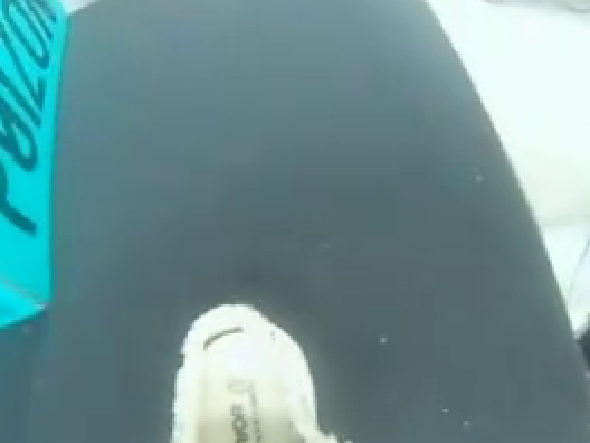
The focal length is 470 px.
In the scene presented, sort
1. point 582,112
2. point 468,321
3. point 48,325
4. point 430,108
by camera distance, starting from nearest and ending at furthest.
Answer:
point 468,321, point 48,325, point 430,108, point 582,112

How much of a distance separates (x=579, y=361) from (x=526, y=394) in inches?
1.97

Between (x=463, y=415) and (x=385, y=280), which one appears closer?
(x=463, y=415)

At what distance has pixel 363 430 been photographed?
10.86 inches

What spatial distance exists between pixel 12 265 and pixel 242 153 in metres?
0.197

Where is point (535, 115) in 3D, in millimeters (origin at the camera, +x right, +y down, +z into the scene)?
(695, -343, 1249)

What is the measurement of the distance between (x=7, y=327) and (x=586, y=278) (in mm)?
1109

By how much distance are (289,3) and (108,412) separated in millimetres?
418

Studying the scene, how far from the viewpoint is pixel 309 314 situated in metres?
0.314

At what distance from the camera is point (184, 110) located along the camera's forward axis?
406 mm

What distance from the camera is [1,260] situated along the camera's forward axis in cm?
28.2

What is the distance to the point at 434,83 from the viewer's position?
1.295 feet

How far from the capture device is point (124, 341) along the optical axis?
0.318 metres

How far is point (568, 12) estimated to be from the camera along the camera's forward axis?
1465mm

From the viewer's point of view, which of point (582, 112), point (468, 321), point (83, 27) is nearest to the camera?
point (468, 321)

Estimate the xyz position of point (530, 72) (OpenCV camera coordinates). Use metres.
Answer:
(0.733, -0.507, 1.328)

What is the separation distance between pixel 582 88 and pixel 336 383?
145.9 centimetres

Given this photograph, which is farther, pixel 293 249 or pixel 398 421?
pixel 293 249

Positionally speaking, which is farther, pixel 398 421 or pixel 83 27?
pixel 83 27

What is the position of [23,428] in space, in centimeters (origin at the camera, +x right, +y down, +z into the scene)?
(-21.3, 14.8, 29.5)

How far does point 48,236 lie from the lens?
360mm

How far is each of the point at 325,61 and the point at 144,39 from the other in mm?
197

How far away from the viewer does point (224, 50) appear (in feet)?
1.434
